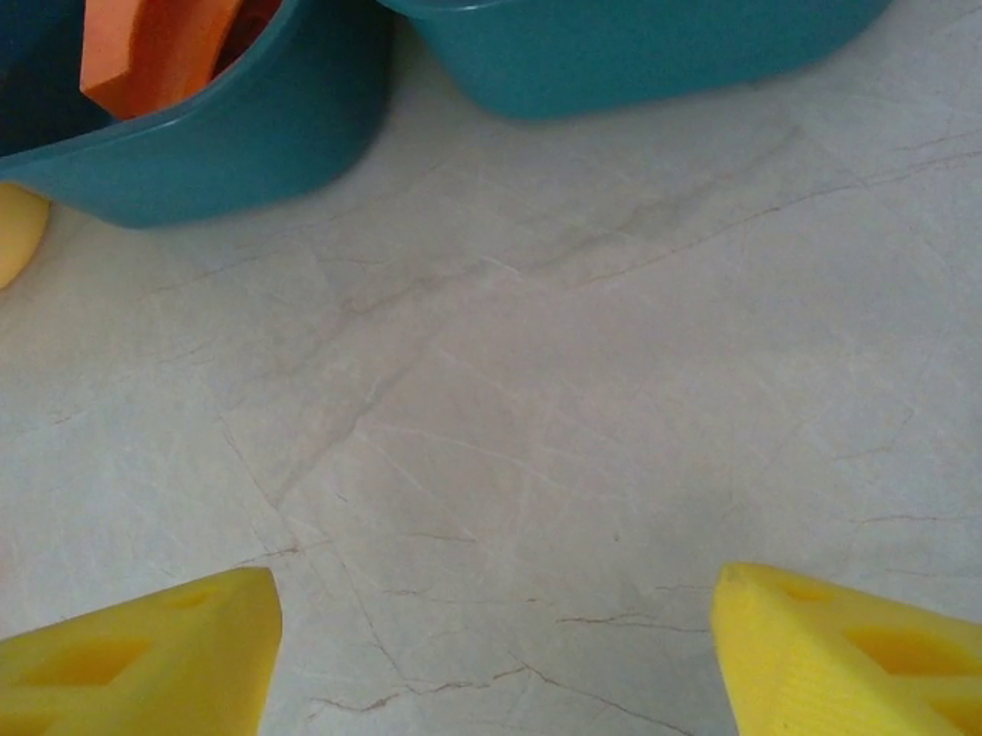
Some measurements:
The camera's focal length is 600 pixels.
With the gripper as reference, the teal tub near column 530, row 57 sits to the right.
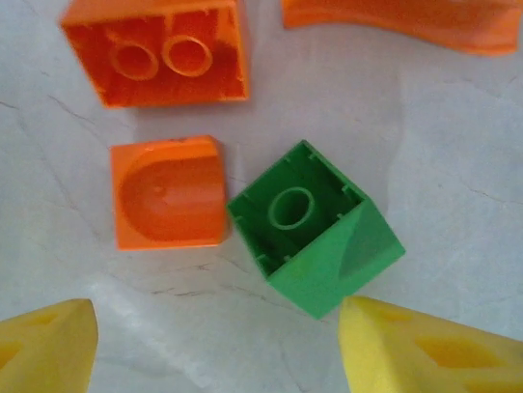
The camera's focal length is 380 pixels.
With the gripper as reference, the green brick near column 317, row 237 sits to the right.
